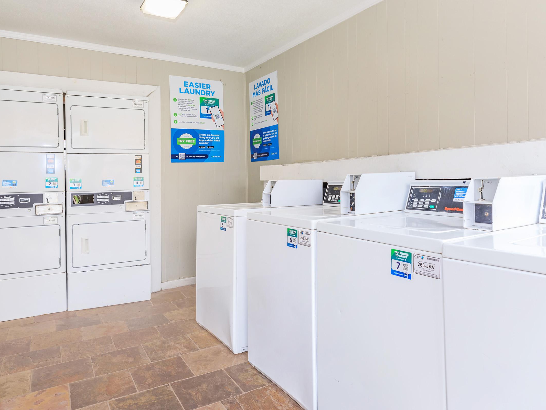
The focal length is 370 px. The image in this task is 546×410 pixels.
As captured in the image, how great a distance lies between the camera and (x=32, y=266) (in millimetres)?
3188

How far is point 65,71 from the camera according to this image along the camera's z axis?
355 centimetres

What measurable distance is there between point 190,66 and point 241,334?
9.87ft

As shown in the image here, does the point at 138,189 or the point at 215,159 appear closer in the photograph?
the point at 138,189

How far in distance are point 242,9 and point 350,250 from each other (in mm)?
2287

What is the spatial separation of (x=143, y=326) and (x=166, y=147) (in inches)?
74.8

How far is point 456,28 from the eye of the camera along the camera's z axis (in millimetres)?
2167

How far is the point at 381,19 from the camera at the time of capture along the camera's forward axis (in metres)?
2.63

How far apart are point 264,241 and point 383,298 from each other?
0.85 metres

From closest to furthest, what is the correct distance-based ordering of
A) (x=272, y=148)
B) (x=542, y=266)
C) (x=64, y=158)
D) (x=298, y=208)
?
(x=542, y=266)
(x=298, y=208)
(x=64, y=158)
(x=272, y=148)

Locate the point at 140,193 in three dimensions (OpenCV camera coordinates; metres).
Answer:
(-1.28, -0.11, 3.58)

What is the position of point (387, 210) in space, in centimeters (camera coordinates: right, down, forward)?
(65, 3, 209)

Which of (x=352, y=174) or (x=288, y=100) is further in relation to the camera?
(x=288, y=100)

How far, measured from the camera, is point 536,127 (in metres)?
1.84

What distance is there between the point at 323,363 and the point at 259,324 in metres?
0.57

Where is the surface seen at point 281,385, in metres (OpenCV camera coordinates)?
(0.04, 0.97, 2.00)

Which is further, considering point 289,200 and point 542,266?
point 289,200

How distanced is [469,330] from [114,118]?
338 centimetres

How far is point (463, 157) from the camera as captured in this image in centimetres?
207

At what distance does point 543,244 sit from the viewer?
1.10 m

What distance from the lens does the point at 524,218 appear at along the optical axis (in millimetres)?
1513

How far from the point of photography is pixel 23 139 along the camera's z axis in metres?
3.14

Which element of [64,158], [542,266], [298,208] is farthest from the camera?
[64,158]
